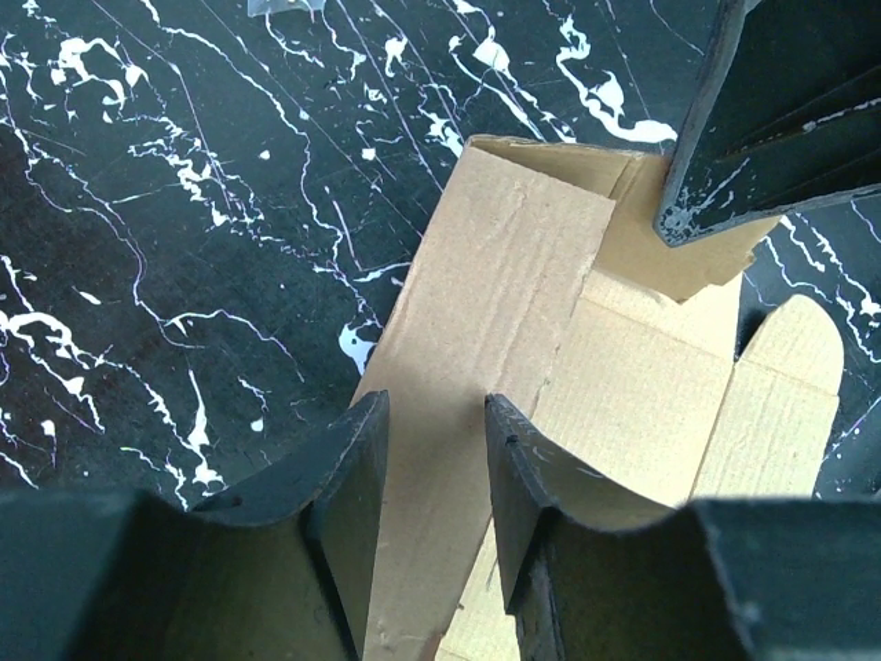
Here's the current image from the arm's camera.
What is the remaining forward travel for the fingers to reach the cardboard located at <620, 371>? 2.7in
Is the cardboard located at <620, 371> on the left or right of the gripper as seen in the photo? right
